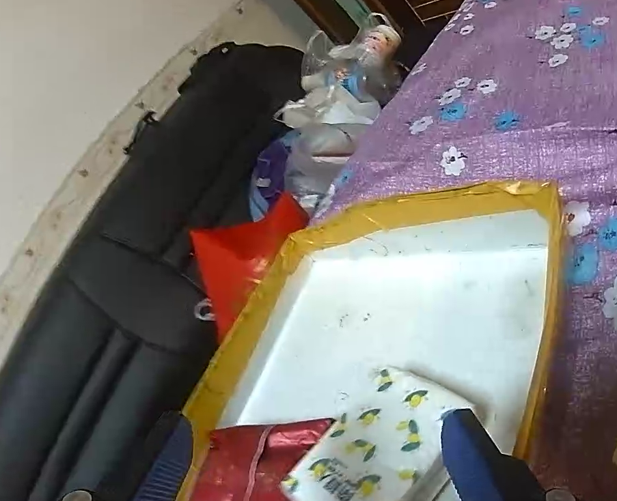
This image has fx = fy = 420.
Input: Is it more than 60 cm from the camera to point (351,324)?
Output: no
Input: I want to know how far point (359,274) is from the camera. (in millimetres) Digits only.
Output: 285
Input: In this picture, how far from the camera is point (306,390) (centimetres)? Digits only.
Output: 24.2
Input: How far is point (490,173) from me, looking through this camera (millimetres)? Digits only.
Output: 277
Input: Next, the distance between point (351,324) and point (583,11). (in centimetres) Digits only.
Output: 42.3
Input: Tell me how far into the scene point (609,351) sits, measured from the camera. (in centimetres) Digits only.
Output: 15.3
